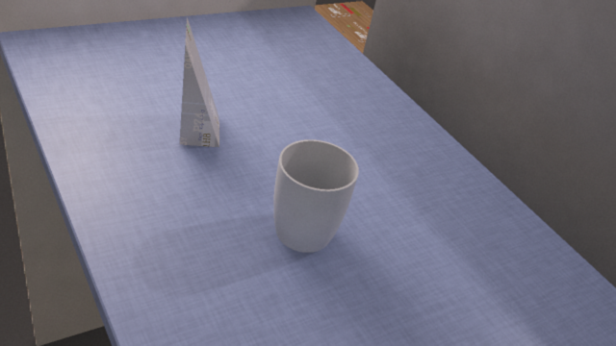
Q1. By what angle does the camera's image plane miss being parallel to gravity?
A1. Approximately 39°

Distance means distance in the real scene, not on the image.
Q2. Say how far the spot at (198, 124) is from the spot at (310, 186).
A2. Approximately 18.2 centimetres

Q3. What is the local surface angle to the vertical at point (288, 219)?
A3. Approximately 6°

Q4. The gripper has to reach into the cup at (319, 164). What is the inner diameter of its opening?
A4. Approximately 8.6 centimetres

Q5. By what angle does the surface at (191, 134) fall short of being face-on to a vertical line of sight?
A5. Approximately 90°

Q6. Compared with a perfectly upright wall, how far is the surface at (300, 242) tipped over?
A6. Approximately 12°

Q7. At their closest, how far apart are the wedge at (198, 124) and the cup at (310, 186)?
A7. Approximately 15.0 centimetres

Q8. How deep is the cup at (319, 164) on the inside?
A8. Approximately 10.4 centimetres

